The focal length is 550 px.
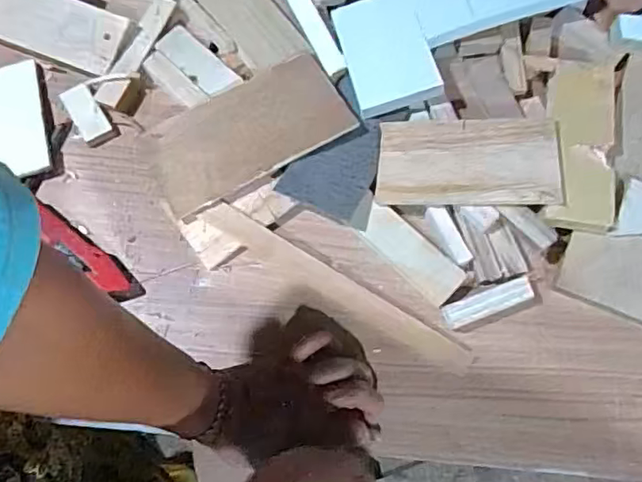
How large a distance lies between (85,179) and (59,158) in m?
0.032

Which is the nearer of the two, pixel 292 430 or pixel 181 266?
pixel 292 430

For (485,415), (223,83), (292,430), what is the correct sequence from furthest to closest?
(223,83) → (485,415) → (292,430)

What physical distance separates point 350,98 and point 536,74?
17.1 cm

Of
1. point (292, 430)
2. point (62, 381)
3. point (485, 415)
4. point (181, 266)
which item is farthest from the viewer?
point (181, 266)

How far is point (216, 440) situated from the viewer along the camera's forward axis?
1.239 ft

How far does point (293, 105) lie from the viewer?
1.577 feet

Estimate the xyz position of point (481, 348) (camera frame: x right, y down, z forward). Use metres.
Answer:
(0.127, 0.085, 0.436)

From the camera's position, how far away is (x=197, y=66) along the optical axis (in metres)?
0.515

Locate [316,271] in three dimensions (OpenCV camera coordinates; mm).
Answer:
(-4, 25, 459)

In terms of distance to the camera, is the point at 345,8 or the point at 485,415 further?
the point at 345,8

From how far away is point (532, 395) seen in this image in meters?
0.425

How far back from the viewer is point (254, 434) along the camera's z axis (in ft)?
1.239

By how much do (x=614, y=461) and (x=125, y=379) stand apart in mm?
353

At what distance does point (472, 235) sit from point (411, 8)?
0.217m

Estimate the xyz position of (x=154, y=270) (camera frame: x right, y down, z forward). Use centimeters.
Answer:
(-14.1, 2.5, 46.5)

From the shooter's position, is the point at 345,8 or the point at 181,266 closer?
the point at 181,266

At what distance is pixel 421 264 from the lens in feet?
1.474

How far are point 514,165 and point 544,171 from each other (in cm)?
2.3

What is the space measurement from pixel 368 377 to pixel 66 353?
0.222 meters

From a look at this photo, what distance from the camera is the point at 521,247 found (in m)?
0.450

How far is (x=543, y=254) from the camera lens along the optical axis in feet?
1.488

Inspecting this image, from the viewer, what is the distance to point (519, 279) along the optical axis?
43.5cm
